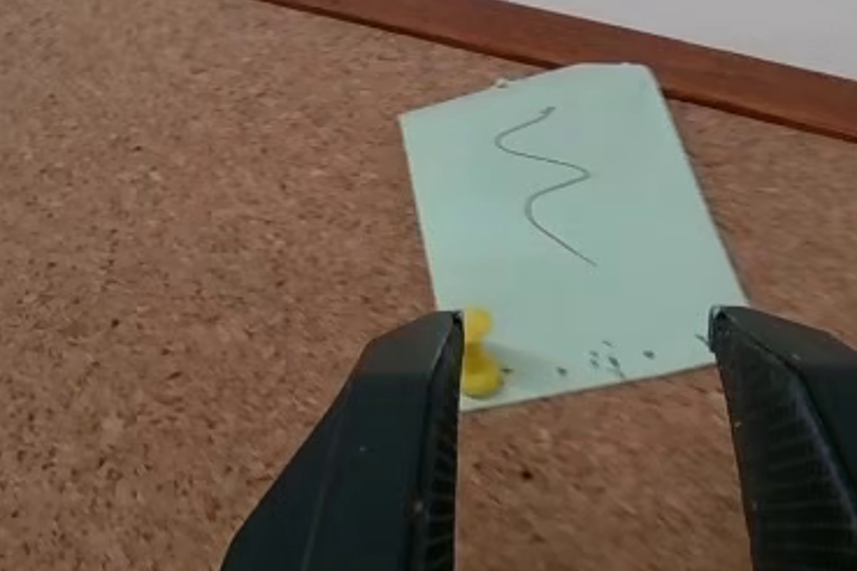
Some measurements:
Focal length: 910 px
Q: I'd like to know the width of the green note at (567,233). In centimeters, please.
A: About 5.3 centimetres, judging by the image.
